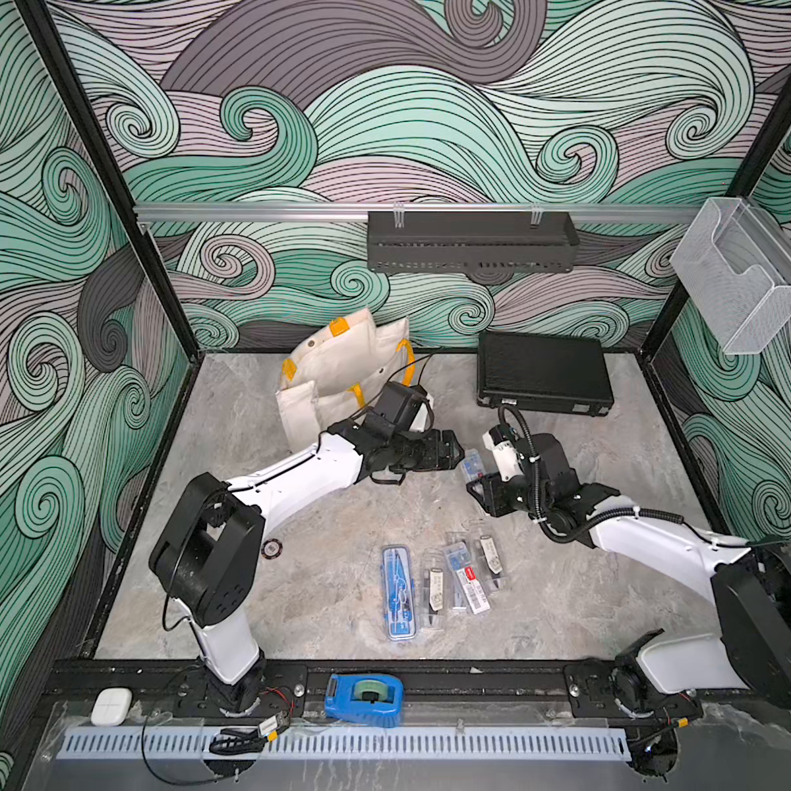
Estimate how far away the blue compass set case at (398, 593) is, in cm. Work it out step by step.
Edges: (398, 544), (398, 642)
Real size: about 16.2 cm
Apparent size = 642 - 544 = 98 px
Focal length: about 480 px
Depth = focal length * real size / apparent size = 480 * 16.2 / 98 = 79.3 cm
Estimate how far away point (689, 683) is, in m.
0.572
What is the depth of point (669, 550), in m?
0.518
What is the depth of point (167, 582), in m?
0.481
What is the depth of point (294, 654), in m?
0.785
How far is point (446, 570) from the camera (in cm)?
85.4
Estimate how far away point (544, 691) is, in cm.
75.9
